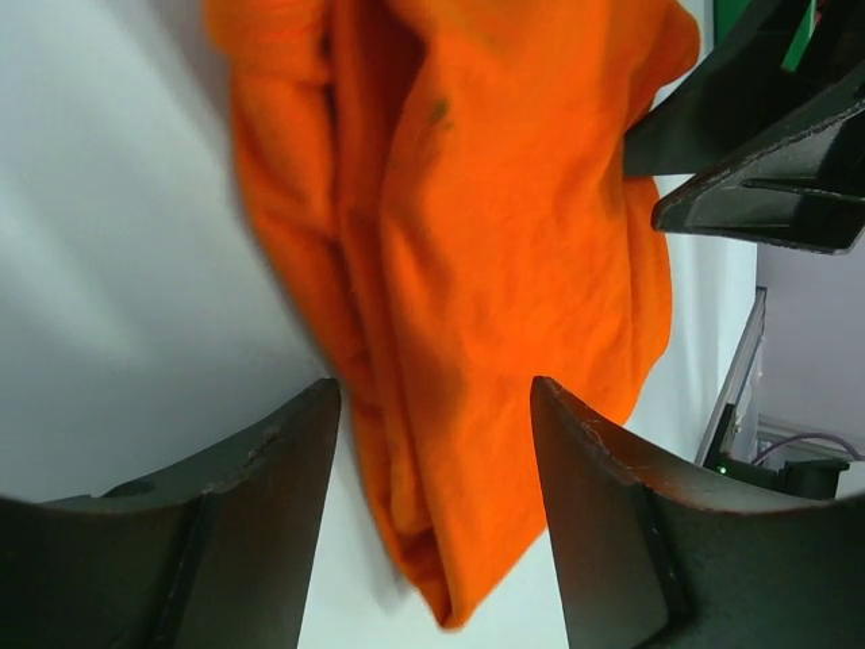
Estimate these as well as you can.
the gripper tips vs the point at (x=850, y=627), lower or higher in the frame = higher
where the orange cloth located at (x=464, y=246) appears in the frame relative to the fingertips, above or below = above
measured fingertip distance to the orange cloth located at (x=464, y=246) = 4 cm
